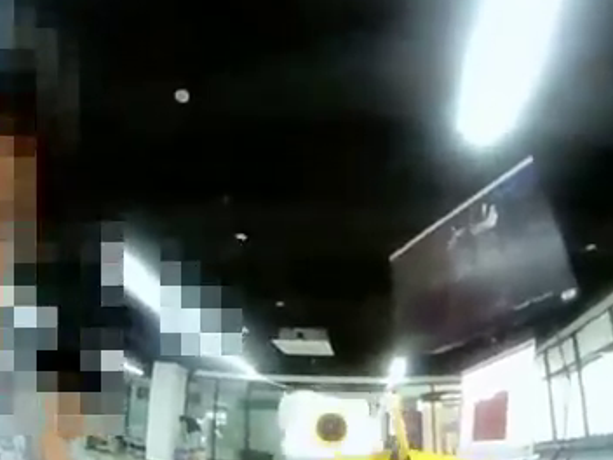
deeper object, the point at [164, 380] vs the point at [422, 82]	point at [164, 380]
more distant: the point at [190, 396] or the point at [586, 237]	point at [190, 396]
the point at [364, 358]/the point at [584, 180] farther from lens	point at [364, 358]
